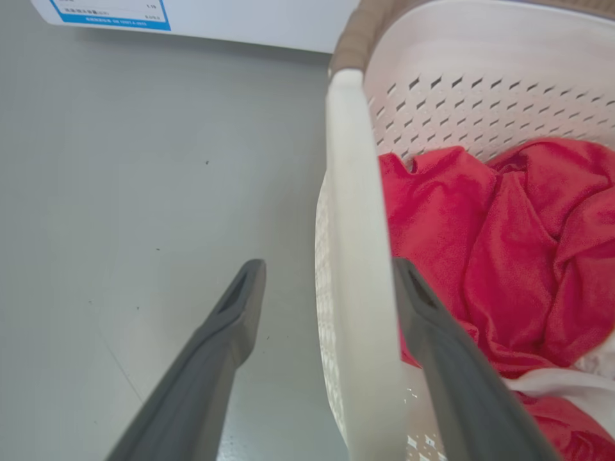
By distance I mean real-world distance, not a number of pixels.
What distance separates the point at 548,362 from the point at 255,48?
0.29 metres

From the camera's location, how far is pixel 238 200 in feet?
0.75

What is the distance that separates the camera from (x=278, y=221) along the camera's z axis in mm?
227

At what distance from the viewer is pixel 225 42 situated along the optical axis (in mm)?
250

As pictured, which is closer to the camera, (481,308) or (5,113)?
(481,308)

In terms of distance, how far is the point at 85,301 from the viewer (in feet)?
0.66

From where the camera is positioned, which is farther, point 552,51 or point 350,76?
point 552,51

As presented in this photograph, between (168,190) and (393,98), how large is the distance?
0.516 feet

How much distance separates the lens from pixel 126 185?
22.0 centimetres

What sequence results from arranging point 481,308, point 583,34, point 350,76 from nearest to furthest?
1. point 350,76
2. point 583,34
3. point 481,308

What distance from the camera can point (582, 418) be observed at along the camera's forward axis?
0.13 metres

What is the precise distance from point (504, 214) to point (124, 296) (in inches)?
9.77

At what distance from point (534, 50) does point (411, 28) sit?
0.07m

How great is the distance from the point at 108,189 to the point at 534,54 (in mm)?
261

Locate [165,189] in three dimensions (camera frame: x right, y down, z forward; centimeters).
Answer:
(-9.6, -2.8, 22.3)

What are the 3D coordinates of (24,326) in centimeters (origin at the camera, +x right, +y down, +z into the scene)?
(-16.9, 5.8, 19.3)

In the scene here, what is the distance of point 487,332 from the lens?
0.18m

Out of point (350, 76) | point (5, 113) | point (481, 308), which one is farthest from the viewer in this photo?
point (5, 113)

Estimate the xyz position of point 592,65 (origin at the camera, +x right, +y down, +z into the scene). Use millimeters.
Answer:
(151, -88, 152)

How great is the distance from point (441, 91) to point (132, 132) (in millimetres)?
203

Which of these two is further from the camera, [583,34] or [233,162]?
[233,162]

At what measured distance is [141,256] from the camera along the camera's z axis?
211 mm

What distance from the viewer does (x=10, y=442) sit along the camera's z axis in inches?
6.97
